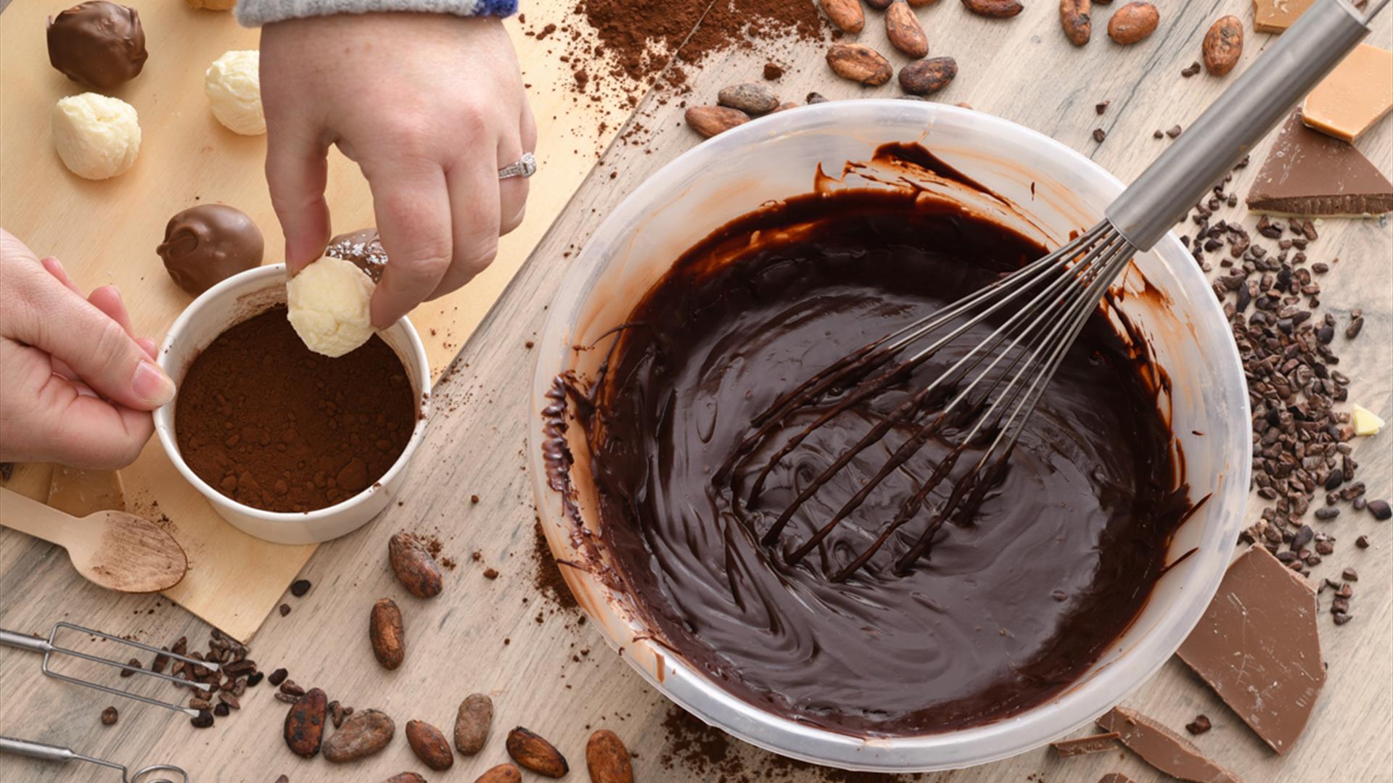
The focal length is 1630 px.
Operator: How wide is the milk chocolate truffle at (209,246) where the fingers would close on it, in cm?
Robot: Looks like 3.1cm.
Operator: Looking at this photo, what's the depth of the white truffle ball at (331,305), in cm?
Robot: Close to 45.2cm.
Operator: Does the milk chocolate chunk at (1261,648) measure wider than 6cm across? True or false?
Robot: false
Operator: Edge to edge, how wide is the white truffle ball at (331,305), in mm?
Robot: I'd put it at 28mm.
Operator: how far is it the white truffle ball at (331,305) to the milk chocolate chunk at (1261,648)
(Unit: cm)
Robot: About 29.3cm, straight-line.
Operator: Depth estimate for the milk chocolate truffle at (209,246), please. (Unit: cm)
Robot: Its depth is about 49.9cm.
